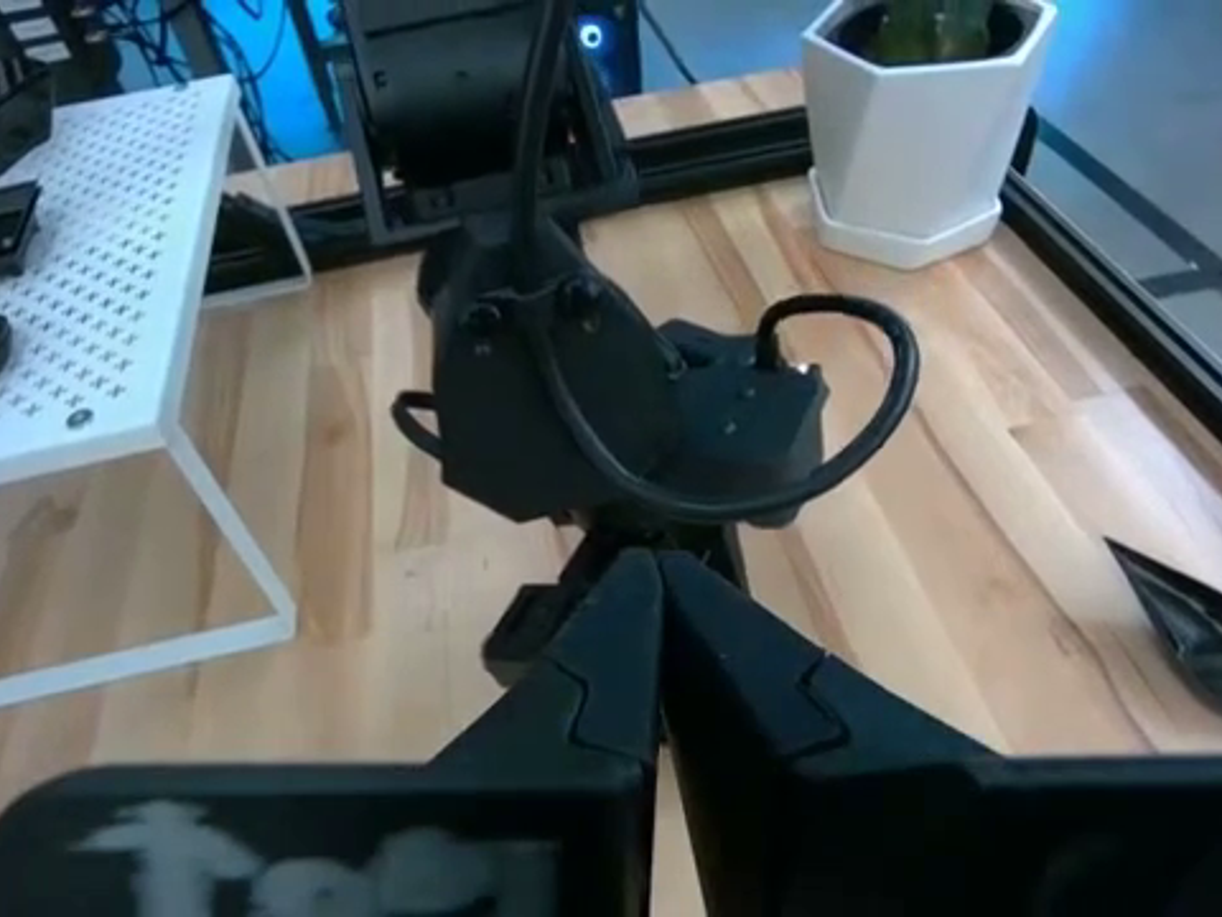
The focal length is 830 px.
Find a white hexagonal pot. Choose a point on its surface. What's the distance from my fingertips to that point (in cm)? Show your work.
Where the fingertips would meet: pixel (673, 594), depth ~ 10.9 cm
White hexagonal pot: pixel (912, 126), depth ~ 47.5 cm
Ahead = object depth - fingertip depth = 47.5 - 10.9 = 36.6 cm
Right of the fingertips ~ 17.4 cm
Down from the fingertips ~ -20.7 cm
Straight-line distance = sqrt(ahead**2 + right**2 + down**2) = sqrt(36.6**2 + 17.4**2 + (-20.7)**2) = 45.5 cm
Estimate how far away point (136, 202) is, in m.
0.411
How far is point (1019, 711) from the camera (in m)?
0.346
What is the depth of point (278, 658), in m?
0.404
